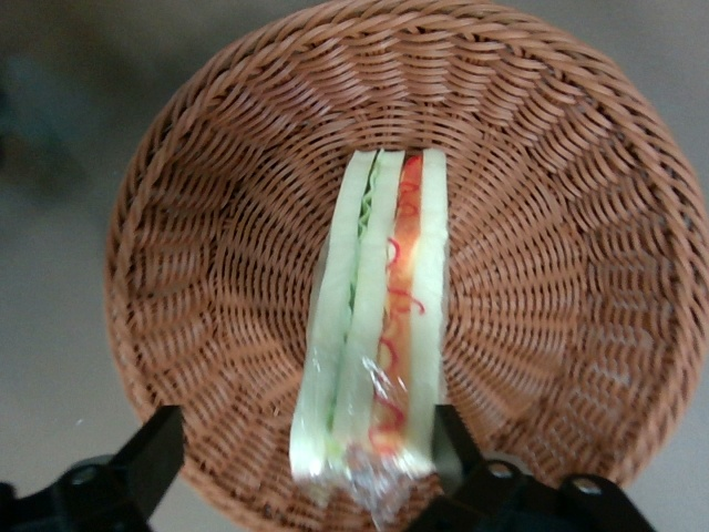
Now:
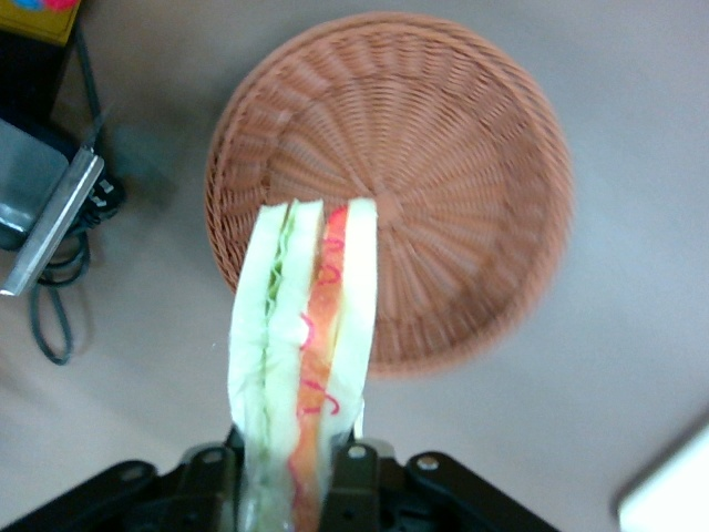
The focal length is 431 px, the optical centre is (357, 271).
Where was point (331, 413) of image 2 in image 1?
moved
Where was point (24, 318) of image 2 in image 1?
out of view
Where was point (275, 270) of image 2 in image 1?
moved
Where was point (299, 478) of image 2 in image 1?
moved
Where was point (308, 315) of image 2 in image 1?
moved
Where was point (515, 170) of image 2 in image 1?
[599, 299]
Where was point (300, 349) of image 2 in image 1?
moved
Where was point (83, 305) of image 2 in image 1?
out of view
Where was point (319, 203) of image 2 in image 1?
moved
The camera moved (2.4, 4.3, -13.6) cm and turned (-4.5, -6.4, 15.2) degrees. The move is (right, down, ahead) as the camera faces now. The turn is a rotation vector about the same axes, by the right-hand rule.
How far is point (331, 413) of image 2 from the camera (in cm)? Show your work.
Match in image 1: it moved, so can't triangulate
Estimated depth ≈ 12.4 cm
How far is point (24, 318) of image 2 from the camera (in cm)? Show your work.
Match in image 1: out of view, so can't triangulate
Estimated depth ≈ 46.9 cm
